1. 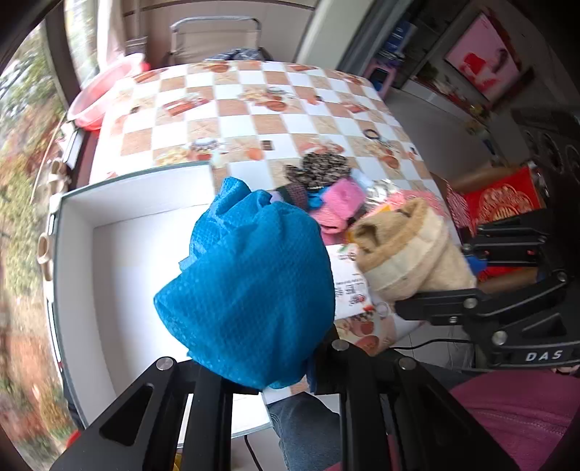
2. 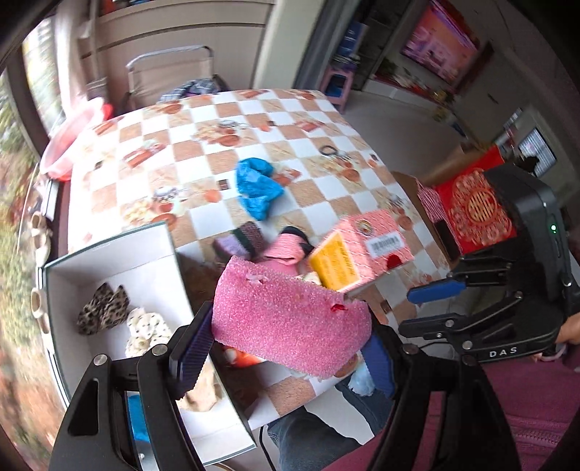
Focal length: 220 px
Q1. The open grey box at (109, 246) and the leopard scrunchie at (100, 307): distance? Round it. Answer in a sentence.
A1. The estimated distance from the leopard scrunchie at (100, 307) to the open grey box at (109, 246) is 8 centimetres.

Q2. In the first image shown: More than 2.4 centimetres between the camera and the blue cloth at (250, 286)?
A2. Yes

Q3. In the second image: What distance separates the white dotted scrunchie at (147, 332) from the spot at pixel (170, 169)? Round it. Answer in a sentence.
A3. The white dotted scrunchie at (147, 332) and the spot at pixel (170, 169) sit about 31 centimetres from each other.

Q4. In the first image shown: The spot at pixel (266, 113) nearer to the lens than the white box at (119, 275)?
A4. No

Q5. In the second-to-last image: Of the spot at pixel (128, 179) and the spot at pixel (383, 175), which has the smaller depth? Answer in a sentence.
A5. Between the spot at pixel (128, 179) and the spot at pixel (383, 175), the lens is nearest to the spot at pixel (128, 179).

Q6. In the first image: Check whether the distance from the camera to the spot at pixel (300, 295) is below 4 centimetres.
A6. No

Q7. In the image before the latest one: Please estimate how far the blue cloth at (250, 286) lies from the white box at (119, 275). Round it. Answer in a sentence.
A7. The white box at (119, 275) lies at a distance from the blue cloth at (250, 286) of about 29 centimetres.

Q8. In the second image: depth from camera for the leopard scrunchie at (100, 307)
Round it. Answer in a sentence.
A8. The image puts the leopard scrunchie at (100, 307) at a depth of 21 centimetres.

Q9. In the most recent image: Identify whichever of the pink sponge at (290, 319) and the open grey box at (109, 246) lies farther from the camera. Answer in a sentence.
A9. When the pink sponge at (290, 319) and the open grey box at (109, 246) are compared by camera distance, the farther is the open grey box.

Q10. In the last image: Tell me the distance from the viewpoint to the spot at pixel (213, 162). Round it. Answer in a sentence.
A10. The z-distance from the camera to the spot at pixel (213, 162) is 42 centimetres.

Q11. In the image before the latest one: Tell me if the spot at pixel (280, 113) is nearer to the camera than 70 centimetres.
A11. Yes

